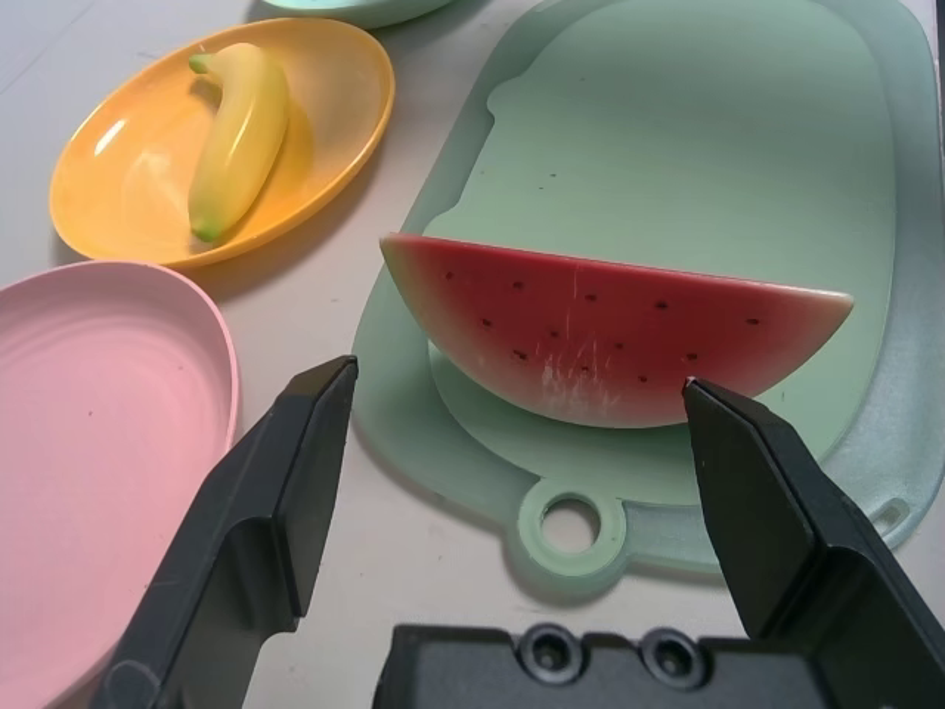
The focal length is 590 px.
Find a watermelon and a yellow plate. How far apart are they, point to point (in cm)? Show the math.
Watermelon: pixel (592, 343), depth: about 17.4 cm
Yellow plate: pixel (126, 166), depth: about 34.9 cm
Difference across the image: about 26.9 cm
Depth difference = 34.9 - 17.4 = 17.5 cm
Distance = sqrt(difference across the image^2 + depth difference^2) = sqrt(26.9^2 + 17.5^2) = 32.1 cm
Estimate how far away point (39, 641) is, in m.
0.207
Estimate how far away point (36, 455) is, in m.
0.252
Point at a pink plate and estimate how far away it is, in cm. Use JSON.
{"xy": [120, 383], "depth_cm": 26.3}
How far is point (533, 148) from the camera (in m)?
0.293
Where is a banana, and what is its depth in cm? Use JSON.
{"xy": [241, 148], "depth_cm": 29.5}
